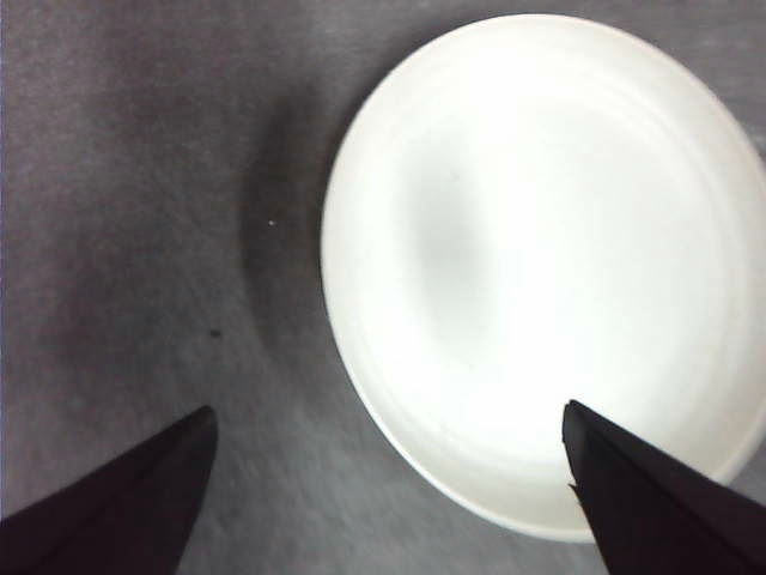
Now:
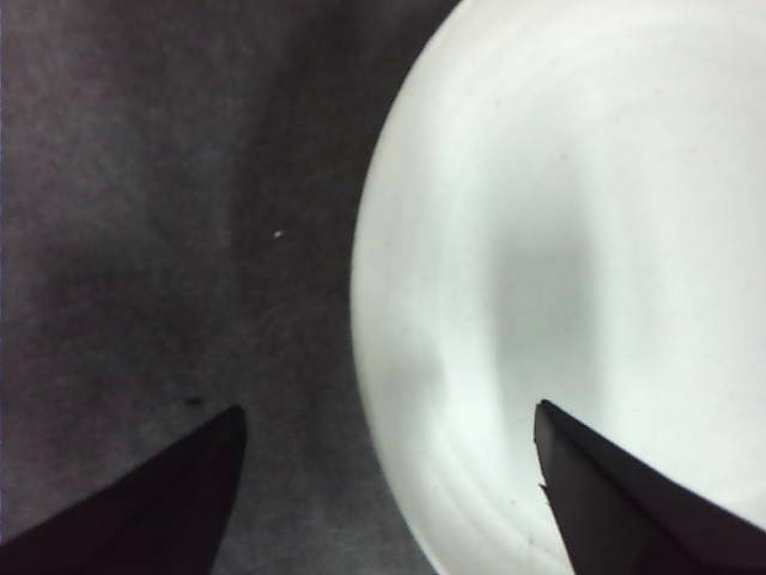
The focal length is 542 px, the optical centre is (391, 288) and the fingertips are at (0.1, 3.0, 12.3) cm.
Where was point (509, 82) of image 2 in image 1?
[418, 128]
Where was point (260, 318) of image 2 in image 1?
[259, 276]
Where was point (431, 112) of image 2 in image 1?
[369, 146]
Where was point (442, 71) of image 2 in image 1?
[375, 120]
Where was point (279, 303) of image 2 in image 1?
[272, 267]
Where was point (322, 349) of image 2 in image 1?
[301, 297]
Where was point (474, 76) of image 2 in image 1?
[395, 123]
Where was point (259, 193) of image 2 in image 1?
[258, 196]
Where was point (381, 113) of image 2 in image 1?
[336, 144]
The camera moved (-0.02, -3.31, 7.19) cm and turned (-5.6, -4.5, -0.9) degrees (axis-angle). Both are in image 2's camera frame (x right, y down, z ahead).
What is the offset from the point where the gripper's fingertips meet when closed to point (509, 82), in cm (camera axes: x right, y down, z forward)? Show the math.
In image 1: (418, 128)
Lens distortion: small
With the camera's turn undone = (418, 128) rotated by (5.6, 4.5, 0.9) degrees = (466, 68)
Shift in x = 466 - 509 = -43 px
Pixels from centre = 466 - 391 = 75 px
Depth = (focal length * move right - pixels from centre * move ahead) / shift = (542 * (-0.02) - 75 * 7.19) / (-43) = (-10.84 - 539.25) / (-43) = -550.09 / (-43) = 12.8 cm
Right of the camera = (x - centre x) * depth / focal length = (509 - 391) * 12.8 / 542 = 2.8 cm
Down from the camera = (y - centre y) * depth / focal length = (82 - 288) * 12.8 / 542 = -4.9 cm
From the fingertips = (right, down, depth) - fingertips = (2.8, -4.9, 12.8) - (0.1, 3.0, 12.3) = (2.7, -7.9, 0.5) cm
Between the fingers? no
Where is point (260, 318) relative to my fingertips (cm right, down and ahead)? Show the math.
In image 1: (259, 276)
Lens distortion: small
With the camera's turn undone = (259, 276) rotated by (5.6, 4.5, 0.9) degrees = (303, 222)
Shift in y = 222 - 318 = -96 px
Pixels from centre = 222 - 288 = -66 px
Depth = (focal length * move down - pixels from centre * move ahead) / shift = (542 * (-3.31) - (-66) * 7.19) / (-96) = (-1794.02 - (-474.54)) / (-96) = -1319.48 / (-96) = 13.7 cm
Right of the camera = (x - centre x) * depth / focal length = (260 - 391) * 13.7 / 542 = -3.3 cm
Down from the camera = (y - centre y) * depth / focal length = (318 - 288) * 13.7 / 542 = 0.8 cm
From the fingertips = (right, down, depth) - fingertips = (-3.3, 0.8, 13.7) - (0.1, 3.0, 12.3) = (-3.4, -2.2, 1.4) cm
Between the fingers? no
